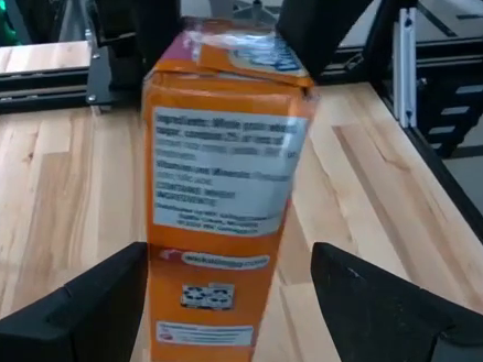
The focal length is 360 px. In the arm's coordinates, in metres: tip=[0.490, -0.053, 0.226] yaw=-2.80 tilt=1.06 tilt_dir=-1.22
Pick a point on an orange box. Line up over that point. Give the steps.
Orange box: pixel (229, 97)
Spot straight below the gripper: (234, 259)
Error right in the picture ≈ -0.002 m
Error up in the picture ≈ 0.012 m
Picture right, in the arm's axes = (cos(yaw), sin(yaw)) = (cos(-2.80), sin(-2.80)) = (-0.942, -0.335)
Picture up, in the arm's axes = (-sin(yaw), cos(yaw)) = (0.335, -0.942)
Move = error right × picture right + error up × picture up = -0.002 × (-0.942, -0.335) + 0.012 × (0.335, -0.942) = (0.006, -0.011) m
New position = tip + move = (0.490, -0.053) + (0.006, -0.011) = (0.496, -0.064) m
Distance to move = √(0.006² + (-0.011)²) = 0.013 m
Lined up before moving (within 0.02 m)? 0.013 < 0.02, so yes
